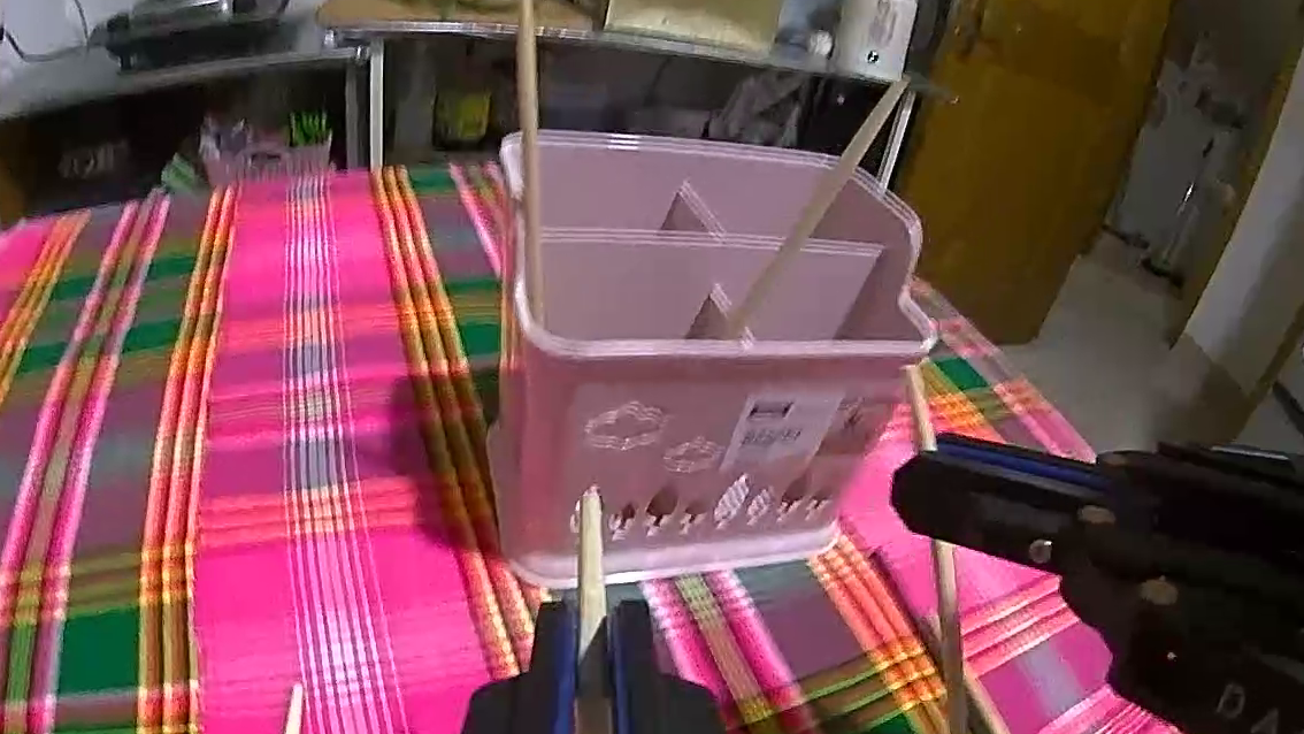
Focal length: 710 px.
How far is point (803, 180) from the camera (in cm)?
27.4
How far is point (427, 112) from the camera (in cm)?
131.4
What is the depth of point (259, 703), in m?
0.212
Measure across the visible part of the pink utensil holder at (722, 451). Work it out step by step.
True span: about 17.1 cm
Opposite edges: (704, 570), (723, 144)
Span in pixels = sqrt((723 - 704)^2 + (570 - 144)^2) = 426 px
